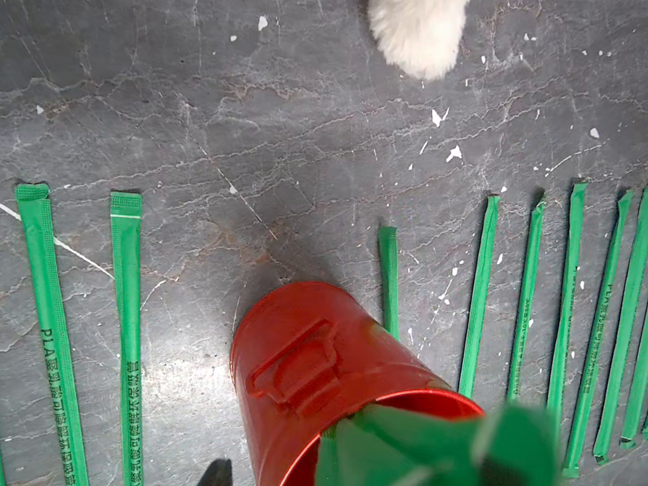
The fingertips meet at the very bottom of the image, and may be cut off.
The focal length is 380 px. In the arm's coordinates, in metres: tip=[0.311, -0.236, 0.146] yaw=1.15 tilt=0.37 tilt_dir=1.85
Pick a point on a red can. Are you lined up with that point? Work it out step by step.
Red can: at (317, 361)
Going straight down, the gripper lands at: (227, 311)
Error right in the image ≈ 0.025 m
Error up in the image ≈ 0.005 m (measured parallel to the ground, though from here the point appears below the landing spot)
Image right, in the arm's axes = (cos(yaw), sin(yaw)) = (cos(1.15), sin(1.15)) = (0.408, 0.913)
Image up, in the arm's axes = (-sin(yaw), cos(yaw)) = (-0.913, 0.408)
Move = error right × image right + error up × image up = 0.025 × (0.408, 0.913) + 0.005 × (-0.913, 0.408) = (0.006, 0.025) m
New position = tip + move = (0.311, -0.236) + (0.006, 0.025) = (0.317, -0.211) m
Distance to move = √(0.006² + 0.025²) = 0.026 m
Lined up (within 0.02 m)? 0.026 ≥ 0.02, so no
